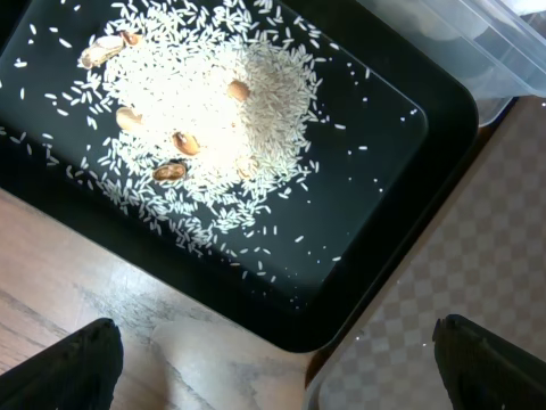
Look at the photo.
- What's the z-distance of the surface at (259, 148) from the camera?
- About 23.9 cm.
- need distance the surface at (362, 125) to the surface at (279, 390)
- About 20.2 cm.
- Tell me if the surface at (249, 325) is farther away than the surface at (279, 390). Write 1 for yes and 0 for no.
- 0
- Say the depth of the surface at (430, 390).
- About 28.3 cm.
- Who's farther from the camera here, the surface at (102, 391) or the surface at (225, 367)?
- The surface at (225, 367).
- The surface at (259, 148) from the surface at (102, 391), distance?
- About 17.4 cm.
